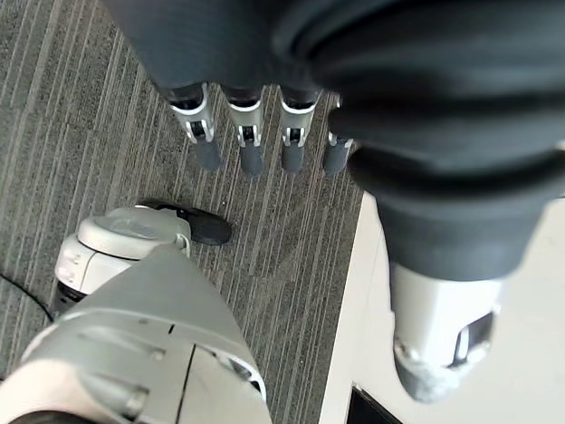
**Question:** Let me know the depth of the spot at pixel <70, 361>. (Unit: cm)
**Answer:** 9.0

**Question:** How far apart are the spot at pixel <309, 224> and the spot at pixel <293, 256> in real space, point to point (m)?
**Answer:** 0.089

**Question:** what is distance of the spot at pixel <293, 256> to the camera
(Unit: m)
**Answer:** 0.680

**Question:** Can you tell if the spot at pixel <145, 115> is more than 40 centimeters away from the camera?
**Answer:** yes

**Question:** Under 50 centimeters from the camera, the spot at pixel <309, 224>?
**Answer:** no

